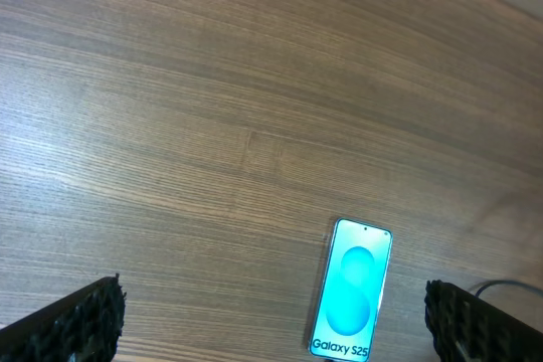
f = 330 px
(1) Checking alignment with the phone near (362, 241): does the arm go left or right?
Solution: Going by the photo, right.
(2) Moving forward 47 centimetres along where it's aimed, does the hand stay short of the phone? Write 1 for yes and 0 for no.
Solution: 0
